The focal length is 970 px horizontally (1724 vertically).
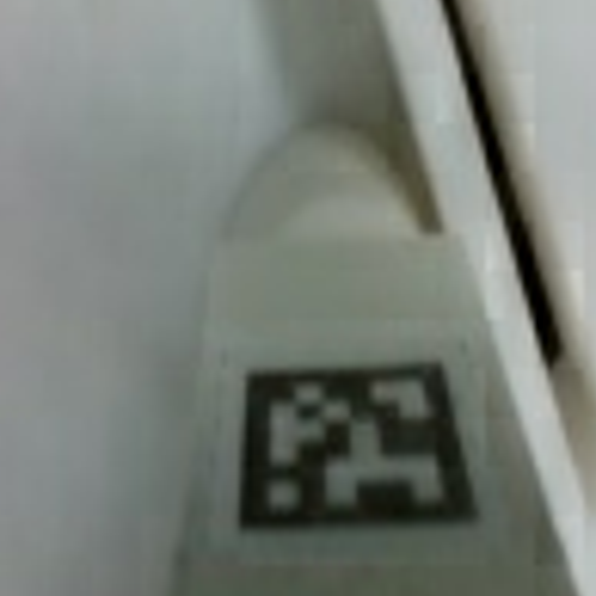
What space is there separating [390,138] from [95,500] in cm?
5.7

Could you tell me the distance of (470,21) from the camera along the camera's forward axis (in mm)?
121

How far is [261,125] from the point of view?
0.480 ft

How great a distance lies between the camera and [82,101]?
0.144m

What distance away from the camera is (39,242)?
147mm

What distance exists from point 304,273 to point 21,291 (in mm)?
64

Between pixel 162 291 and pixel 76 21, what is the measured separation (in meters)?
0.026

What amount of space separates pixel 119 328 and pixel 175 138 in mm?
19

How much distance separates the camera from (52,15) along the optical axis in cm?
14.2

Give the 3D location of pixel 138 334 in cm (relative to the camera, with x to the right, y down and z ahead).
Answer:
(-2.5, 0.3, 15.1)

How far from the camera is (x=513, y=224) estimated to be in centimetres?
12.9

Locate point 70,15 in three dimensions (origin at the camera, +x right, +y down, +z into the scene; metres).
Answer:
(-0.033, -0.023, 0.142)

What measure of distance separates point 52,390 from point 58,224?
15mm

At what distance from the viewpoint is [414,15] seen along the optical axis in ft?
0.388

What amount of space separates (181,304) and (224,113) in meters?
0.018

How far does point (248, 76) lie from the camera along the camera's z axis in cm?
14.5

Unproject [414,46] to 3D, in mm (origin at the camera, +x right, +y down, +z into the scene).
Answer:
(14, -17, 119)

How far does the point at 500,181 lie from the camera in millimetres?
128
